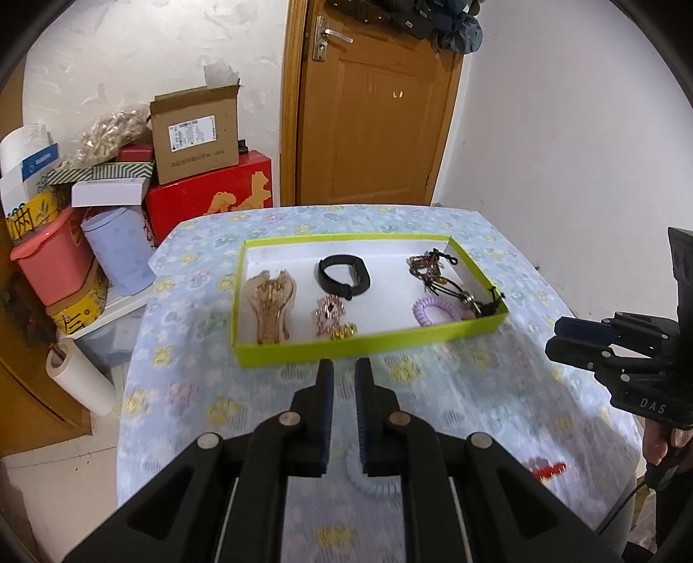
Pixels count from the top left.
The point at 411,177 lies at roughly 49.5 inches from the camera.
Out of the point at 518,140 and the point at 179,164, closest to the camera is the point at 179,164.
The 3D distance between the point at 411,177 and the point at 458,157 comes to 13.4 inches.
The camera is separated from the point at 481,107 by 38.8 inches.
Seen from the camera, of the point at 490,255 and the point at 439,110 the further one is the point at 439,110.
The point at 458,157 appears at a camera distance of 49.7 inches.
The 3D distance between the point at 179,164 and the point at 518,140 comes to 54.8 inches.
